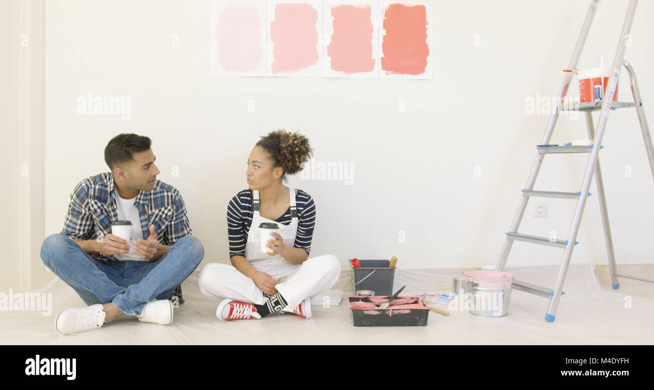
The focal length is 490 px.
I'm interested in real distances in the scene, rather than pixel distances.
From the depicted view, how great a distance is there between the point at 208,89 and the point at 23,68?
99cm

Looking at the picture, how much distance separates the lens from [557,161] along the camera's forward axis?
3170 millimetres

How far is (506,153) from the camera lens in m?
3.12

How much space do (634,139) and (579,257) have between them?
0.85 meters

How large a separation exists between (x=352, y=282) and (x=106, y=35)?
2.01 m

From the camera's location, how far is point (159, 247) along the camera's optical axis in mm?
2291

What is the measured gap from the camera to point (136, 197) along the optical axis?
7.66 ft

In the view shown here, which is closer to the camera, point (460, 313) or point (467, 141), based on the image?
point (460, 313)

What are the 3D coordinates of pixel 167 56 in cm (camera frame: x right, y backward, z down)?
(-93, -286, -81)

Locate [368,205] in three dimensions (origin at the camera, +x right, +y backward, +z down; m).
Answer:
(0.26, -3.01, 0.06)

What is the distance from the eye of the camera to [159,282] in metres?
2.12

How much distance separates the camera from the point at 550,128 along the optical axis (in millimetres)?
2736

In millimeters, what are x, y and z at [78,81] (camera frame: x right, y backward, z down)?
(-1422, -2807, -648)

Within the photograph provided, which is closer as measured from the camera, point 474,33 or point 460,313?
point 460,313

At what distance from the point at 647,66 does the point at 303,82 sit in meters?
2.25

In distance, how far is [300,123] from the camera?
2945 mm

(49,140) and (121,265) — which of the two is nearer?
(121,265)

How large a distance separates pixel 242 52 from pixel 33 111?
120cm

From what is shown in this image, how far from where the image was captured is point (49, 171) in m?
2.80

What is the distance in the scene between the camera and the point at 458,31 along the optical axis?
3.06 metres

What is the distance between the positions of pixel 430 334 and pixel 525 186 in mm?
1152
